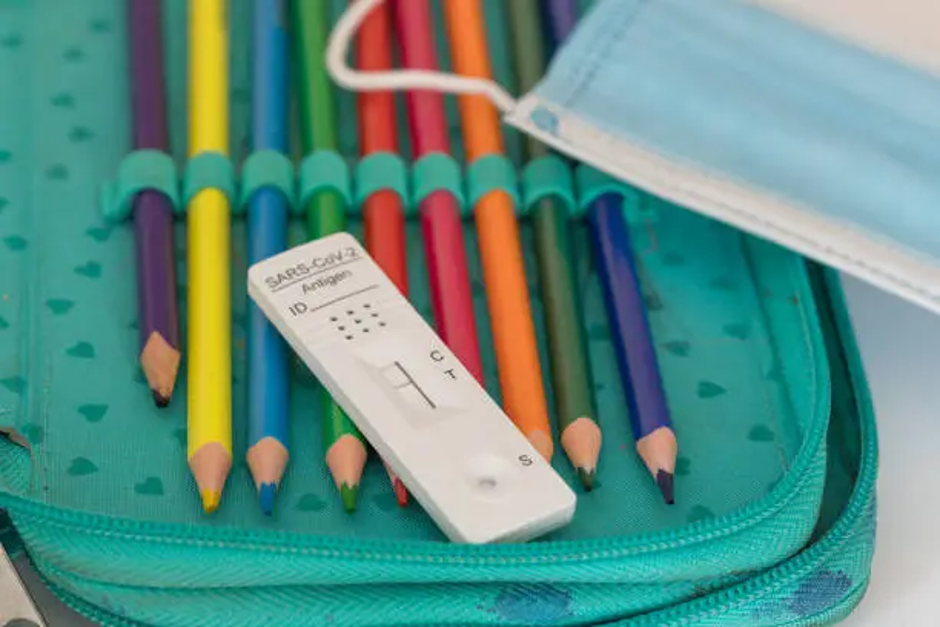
how wide is the rapid antigen test cassette located at (409, 394), more than 4.5 cm? Return a boolean.
=> False
how wide is the colored pencil located at (632, 340), more than 2 cm? Return a boolean.
=> False
width of the wooden pencil tip located at (211, 474)?
=> 0.6 cm
How much does the rapid antigen test cassette located at (409, 394) measure along its longest side?
=> 6.6 cm
